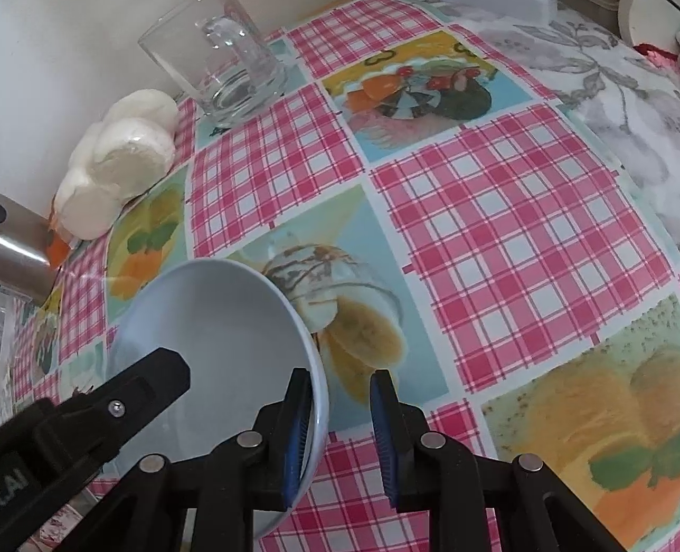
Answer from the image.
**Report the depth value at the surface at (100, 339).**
0.221 metres

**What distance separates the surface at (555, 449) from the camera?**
0.094 metres

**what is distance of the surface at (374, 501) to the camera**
0.113 metres

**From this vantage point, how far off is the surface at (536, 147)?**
0.141 metres

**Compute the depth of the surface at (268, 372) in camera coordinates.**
0.121 metres

